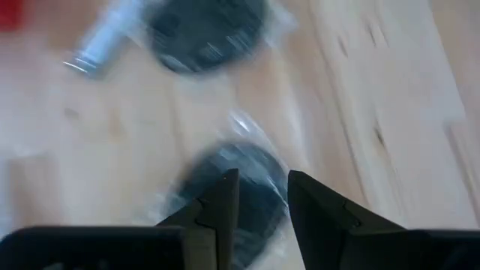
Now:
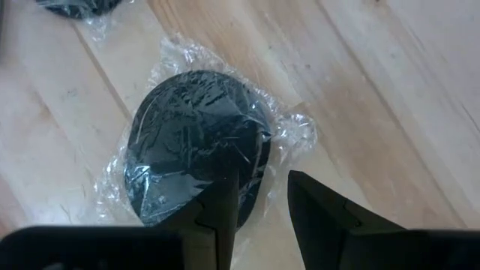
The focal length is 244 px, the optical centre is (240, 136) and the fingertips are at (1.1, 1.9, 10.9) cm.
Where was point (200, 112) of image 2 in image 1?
[243, 173]
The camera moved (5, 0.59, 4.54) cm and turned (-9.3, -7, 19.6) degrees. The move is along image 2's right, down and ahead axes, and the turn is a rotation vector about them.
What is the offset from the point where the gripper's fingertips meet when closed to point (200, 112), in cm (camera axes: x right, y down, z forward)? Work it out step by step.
Match in image 1: (243, 173)
Lens distortion: small
With the camera's turn undone = (243, 173) rotated by (9.3, 7, -19.6) degrees = (278, 126)
Shift in x = 278 - 200 = 78 px
Pixels from centre = 278 - 240 = 38 px
Depth = (focal length * move right - pixels from centre * move ahead) / shift = (244 * 5 - 38 * 4.54) / 78 = (1220 - 172.52) / 78 = 1047.48 / 78 = 13.4 cm
Right of the camera = (x - centre x) * depth / focal length = (200 - 240) * 13.4 / 244 = -2.2 cm
Down from the camera = (y - centre y) * depth / focal length = (112 - 136) * 13.4 / 244 = -1.3 cm
Offset = (right, down, depth) - fingertips = (-2.2, -1.3, 13.4) - (1.1, 1.9, 10.9) = (-3.3, -3.2, 2.5) cm
Would closing now pinch that exact spot? no
